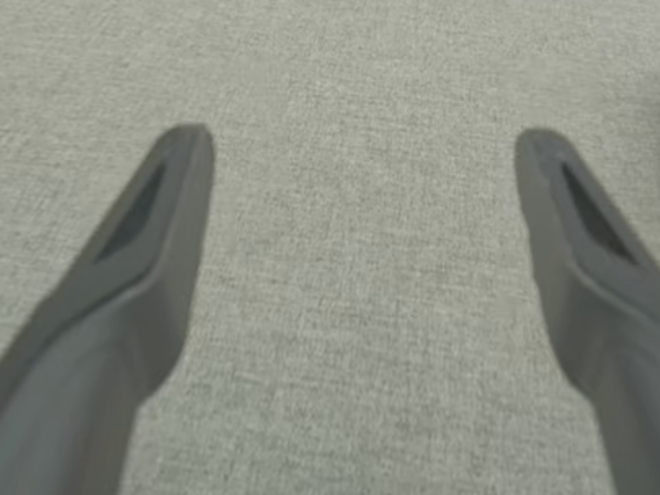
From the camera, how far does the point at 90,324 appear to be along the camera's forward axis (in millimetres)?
84

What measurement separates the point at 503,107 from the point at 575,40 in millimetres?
67

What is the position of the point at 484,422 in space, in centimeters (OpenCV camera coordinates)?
(3.6, 3.9, 19.2)

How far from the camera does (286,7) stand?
32.4 centimetres

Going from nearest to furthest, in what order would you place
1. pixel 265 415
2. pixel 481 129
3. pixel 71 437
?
pixel 71 437
pixel 265 415
pixel 481 129

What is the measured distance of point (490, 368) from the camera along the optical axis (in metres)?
0.202

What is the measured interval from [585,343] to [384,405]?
115 mm

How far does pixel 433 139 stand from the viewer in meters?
0.262

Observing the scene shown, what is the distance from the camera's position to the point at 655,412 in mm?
74

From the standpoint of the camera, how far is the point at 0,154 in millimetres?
251

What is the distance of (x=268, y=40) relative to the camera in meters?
0.304

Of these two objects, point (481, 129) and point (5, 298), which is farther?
point (481, 129)

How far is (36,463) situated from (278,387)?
12.5 cm

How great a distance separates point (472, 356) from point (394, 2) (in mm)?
185

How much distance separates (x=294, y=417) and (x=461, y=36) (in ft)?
0.597

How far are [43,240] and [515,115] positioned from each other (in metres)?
0.155

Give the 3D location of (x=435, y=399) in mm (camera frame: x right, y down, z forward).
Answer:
(25, 35, 196)

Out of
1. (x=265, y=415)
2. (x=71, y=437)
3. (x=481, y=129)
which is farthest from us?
(x=481, y=129)

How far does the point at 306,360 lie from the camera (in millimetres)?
203

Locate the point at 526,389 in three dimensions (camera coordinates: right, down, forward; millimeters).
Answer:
(47, 33, 198)

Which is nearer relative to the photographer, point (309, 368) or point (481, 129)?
point (309, 368)

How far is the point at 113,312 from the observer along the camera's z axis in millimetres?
86
